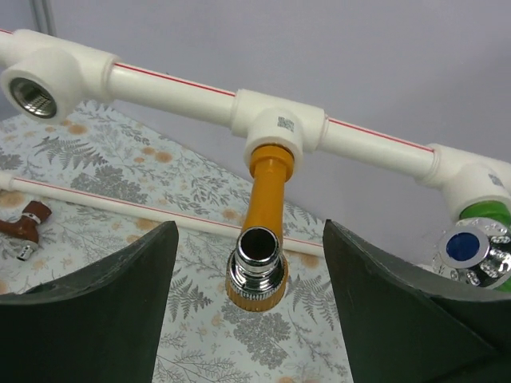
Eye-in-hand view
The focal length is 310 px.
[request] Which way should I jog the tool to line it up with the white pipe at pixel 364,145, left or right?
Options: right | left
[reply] right
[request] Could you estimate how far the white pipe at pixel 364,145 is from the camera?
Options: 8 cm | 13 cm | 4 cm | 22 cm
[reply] 22 cm
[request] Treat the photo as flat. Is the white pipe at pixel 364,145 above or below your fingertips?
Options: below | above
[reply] above
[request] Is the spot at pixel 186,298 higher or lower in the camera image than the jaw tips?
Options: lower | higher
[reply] lower
